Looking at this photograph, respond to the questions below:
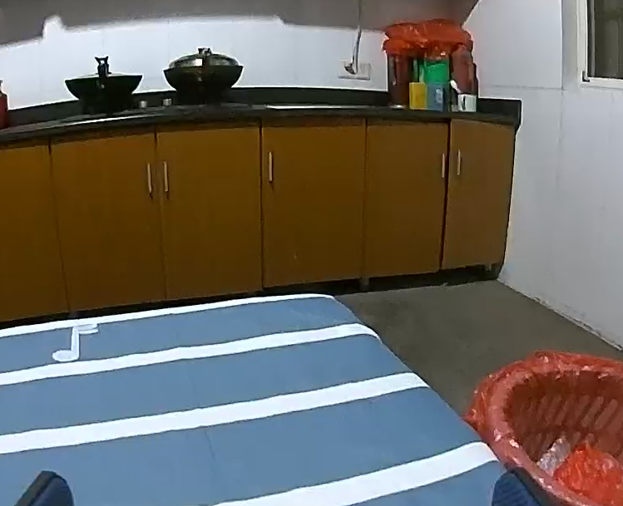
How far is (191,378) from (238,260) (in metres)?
1.47

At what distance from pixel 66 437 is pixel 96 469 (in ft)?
0.20

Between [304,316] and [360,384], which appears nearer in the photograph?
[360,384]

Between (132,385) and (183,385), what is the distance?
2.15 inches

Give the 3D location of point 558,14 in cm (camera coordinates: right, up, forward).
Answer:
(104.9, 106.2, 184.1)

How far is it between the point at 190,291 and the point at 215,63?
0.90m

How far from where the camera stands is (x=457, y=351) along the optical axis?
1.69 m

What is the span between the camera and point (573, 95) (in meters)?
1.85

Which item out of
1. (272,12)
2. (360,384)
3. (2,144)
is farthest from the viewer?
(272,12)

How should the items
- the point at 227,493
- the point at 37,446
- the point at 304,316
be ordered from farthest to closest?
the point at 304,316 → the point at 37,446 → the point at 227,493

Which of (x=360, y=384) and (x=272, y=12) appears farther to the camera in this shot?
(x=272, y=12)

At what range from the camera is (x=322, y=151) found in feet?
6.42

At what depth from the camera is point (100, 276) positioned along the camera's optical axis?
5.872 feet

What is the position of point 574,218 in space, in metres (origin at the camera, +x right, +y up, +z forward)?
(1.082, 0.179, 1.918)

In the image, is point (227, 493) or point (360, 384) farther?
point (360, 384)

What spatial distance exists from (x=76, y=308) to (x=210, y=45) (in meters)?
1.33

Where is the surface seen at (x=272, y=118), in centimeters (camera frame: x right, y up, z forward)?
(-14.0, 50.7, 186.3)

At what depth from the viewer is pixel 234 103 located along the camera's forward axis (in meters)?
2.12

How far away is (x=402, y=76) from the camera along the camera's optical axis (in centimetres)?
243.9

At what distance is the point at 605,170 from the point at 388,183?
0.89 m

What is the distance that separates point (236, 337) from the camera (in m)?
0.60

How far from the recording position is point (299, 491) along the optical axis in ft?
1.13

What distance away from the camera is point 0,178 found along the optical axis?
1.57 m
